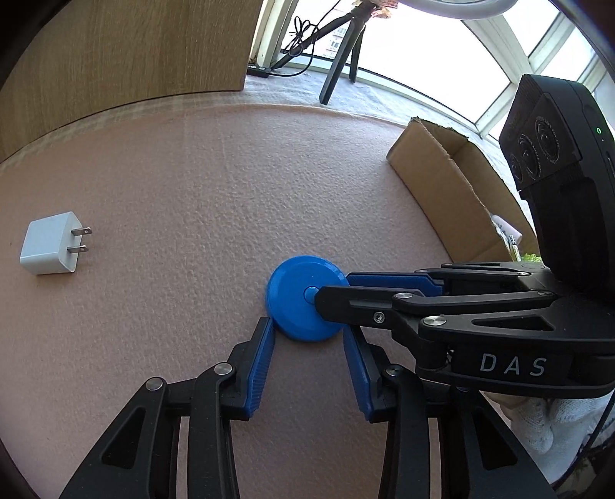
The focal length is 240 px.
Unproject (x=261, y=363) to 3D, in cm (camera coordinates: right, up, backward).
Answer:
(-1.9, -4.1, -8.8)

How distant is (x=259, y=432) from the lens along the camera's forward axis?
0.099 metres

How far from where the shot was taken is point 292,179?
0.603 feet

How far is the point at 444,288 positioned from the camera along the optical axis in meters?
0.117

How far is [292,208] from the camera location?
17.0 cm

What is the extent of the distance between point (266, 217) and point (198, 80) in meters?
0.217

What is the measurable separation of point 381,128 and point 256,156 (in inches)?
8.36

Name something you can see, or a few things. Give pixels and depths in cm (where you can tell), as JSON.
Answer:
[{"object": "round blue disc", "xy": [298, 297], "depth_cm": 12.4}, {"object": "open cardboard box", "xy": [454, 192], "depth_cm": 18.3}, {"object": "tripod", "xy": [339, 57]}, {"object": "white plug charger", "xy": [52, 250]}]

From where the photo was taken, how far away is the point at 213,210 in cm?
14.8

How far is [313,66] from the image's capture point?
33.6cm

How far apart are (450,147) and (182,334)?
1.264 ft

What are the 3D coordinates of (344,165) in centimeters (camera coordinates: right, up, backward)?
(3.4, 9.4, -21.5)

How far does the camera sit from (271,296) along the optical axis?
12.2cm

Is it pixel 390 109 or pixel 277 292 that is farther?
pixel 390 109

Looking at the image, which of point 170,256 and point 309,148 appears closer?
point 170,256

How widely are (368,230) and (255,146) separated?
0.124 meters

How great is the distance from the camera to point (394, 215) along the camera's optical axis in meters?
0.205

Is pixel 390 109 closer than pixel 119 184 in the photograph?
No
